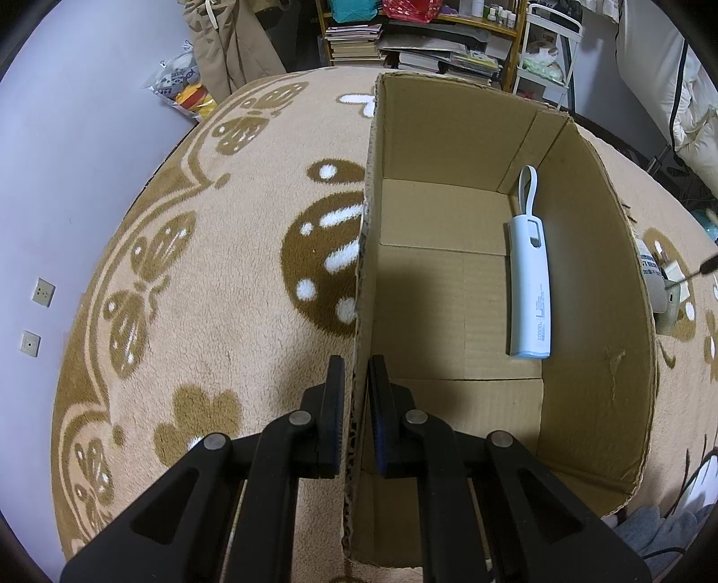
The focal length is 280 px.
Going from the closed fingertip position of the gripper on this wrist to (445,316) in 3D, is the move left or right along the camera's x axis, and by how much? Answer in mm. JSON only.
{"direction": "right", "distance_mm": 64}

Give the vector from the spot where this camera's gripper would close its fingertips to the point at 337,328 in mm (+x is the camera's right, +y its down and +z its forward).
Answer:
(-12, -10, 63)

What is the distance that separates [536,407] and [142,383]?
1.106 feet

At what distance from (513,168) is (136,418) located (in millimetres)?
407

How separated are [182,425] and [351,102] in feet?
1.306

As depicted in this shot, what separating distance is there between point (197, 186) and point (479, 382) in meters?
0.353

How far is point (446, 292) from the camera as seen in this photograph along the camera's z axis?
0.193 m

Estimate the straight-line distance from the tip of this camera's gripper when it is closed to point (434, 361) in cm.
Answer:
7.1

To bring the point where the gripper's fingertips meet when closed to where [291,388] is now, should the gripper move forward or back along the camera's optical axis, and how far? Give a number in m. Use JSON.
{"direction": "forward", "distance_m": 0.053}

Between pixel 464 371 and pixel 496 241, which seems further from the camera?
pixel 496 241

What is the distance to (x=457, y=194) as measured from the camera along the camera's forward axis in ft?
0.716

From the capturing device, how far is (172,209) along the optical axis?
273 mm

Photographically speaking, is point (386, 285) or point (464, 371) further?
point (386, 285)

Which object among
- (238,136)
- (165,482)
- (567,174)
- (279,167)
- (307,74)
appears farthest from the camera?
(307,74)

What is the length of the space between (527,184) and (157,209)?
410mm

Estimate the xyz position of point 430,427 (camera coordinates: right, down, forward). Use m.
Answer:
(0.022, 0.039, 0.072)

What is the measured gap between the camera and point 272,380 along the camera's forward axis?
0.611 ft

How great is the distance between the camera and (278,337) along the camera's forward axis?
0.197m

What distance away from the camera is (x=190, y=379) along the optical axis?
0.632ft

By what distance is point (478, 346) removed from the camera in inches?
7.00

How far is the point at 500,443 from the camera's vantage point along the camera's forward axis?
0.063 m

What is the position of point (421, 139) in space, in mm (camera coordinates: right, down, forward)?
(49, -113, 178)

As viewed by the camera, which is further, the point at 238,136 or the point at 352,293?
the point at 238,136

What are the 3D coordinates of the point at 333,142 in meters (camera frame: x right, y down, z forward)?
(-0.023, -0.161, 0.265)

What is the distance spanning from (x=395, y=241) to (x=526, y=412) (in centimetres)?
16.4

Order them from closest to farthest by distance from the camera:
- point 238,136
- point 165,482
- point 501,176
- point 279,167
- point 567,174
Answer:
point 165,482 → point 567,174 → point 501,176 → point 279,167 → point 238,136

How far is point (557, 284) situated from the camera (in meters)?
0.161
